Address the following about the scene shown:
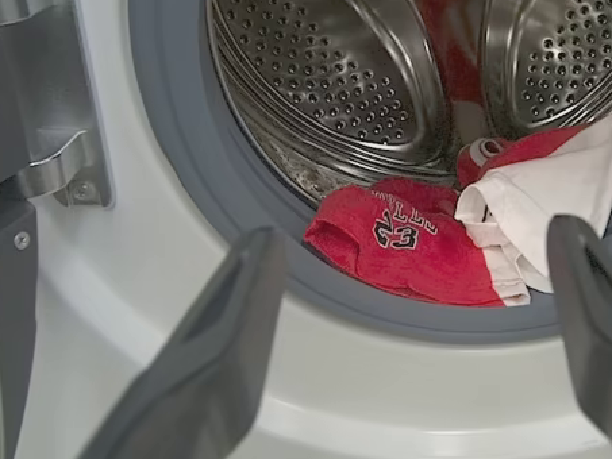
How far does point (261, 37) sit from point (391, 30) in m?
0.115

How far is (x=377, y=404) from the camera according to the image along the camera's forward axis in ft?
1.300

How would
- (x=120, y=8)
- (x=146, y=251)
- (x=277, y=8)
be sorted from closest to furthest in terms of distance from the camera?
1. (x=120, y=8)
2. (x=146, y=251)
3. (x=277, y=8)

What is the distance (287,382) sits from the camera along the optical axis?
1.276 feet

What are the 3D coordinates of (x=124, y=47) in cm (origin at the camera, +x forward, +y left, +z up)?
(28.1, 7.4, 7.5)

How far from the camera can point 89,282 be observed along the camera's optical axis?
1.144 feet

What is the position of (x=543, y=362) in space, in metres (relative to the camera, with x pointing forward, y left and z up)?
(0.374, -0.132, -0.076)

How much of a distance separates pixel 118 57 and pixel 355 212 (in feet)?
0.523

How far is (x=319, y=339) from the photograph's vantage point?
37.2 cm

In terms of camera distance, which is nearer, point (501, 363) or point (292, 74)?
point (501, 363)

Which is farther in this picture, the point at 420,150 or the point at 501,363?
the point at 420,150

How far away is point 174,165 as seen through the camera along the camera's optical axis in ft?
1.010

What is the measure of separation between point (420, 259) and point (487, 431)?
0.109 metres

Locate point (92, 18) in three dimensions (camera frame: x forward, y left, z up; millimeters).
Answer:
(275, 85, 85)

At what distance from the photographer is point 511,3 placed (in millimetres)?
548

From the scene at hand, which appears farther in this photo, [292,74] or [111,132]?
[292,74]

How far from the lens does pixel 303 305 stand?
1.182 ft

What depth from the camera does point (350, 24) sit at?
1.910 feet

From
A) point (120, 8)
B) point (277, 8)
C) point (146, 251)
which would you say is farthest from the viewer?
point (277, 8)

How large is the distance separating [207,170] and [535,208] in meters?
0.192

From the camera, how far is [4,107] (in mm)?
260

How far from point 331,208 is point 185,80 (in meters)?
0.120

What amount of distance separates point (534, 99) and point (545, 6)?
0.086m
